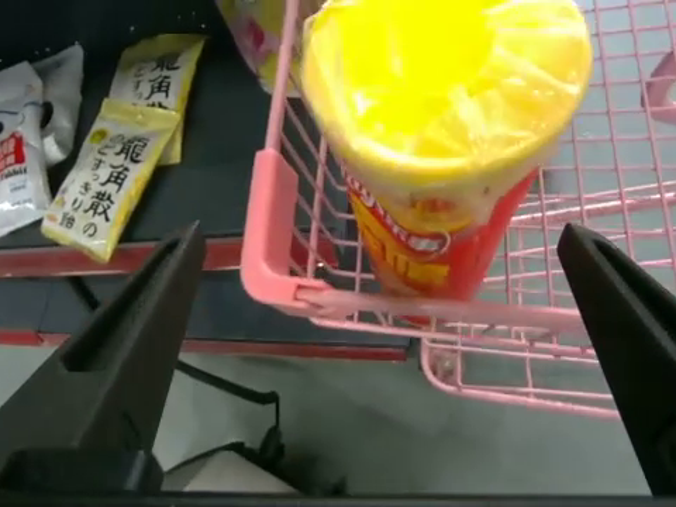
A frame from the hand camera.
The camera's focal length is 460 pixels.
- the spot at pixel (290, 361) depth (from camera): 97 cm.
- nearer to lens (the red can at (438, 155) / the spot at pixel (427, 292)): The red can at (438, 155).
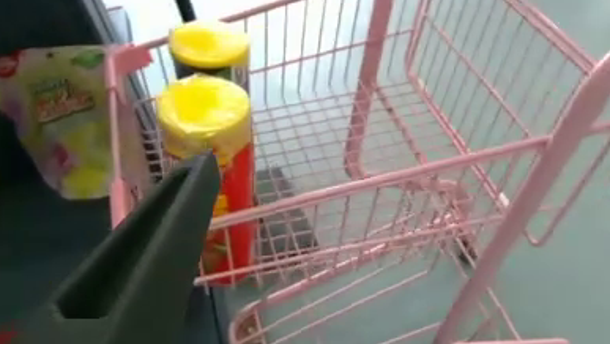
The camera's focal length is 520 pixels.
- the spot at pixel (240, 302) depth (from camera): 119 cm.
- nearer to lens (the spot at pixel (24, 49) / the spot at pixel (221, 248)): The spot at pixel (221, 248).
